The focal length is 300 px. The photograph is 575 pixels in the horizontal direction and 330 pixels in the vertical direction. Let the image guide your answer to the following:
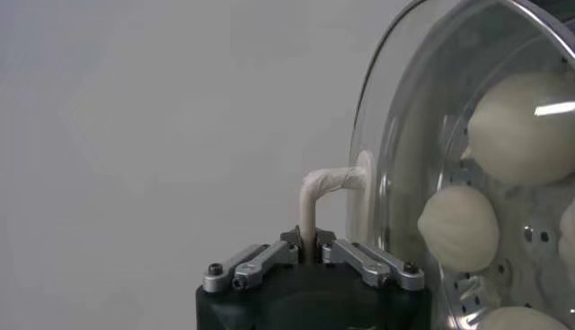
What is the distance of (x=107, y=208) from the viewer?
1.597 ft

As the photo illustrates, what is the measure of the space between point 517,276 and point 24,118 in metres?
0.653

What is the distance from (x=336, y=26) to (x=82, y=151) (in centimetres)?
46.8

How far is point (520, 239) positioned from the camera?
0.777 ft

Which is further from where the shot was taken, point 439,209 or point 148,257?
point 148,257

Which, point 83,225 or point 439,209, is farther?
point 83,225

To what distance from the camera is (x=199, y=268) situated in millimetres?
511

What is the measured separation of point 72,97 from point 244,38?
291mm

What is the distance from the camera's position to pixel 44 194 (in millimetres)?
474

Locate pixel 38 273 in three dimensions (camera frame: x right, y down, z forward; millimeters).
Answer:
(-413, 176, 482)

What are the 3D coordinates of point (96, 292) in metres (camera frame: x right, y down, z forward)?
(-0.326, 0.215, 0.496)

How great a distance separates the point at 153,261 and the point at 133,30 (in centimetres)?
38.1

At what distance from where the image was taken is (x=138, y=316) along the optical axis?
50.8cm

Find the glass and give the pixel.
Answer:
[458,229]

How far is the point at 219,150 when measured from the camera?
49.0 centimetres

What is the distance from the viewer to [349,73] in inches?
19.98

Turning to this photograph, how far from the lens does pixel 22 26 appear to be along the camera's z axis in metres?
0.448

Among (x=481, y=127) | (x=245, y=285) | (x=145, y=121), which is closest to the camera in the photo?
(x=245, y=285)
